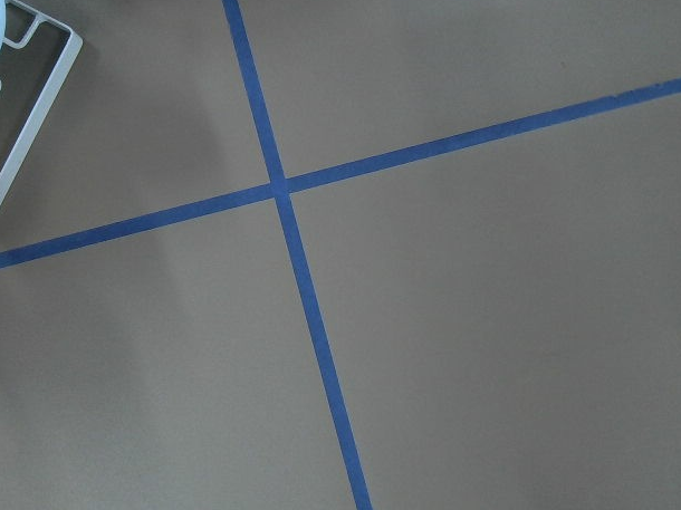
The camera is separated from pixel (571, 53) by 13.9 in.
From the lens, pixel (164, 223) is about 13.4 in away.
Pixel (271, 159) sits 13.5 in from the camera.
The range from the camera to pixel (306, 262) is 13.5 in.
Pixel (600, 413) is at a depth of 13.9 in.
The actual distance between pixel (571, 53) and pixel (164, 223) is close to 11.6 in.
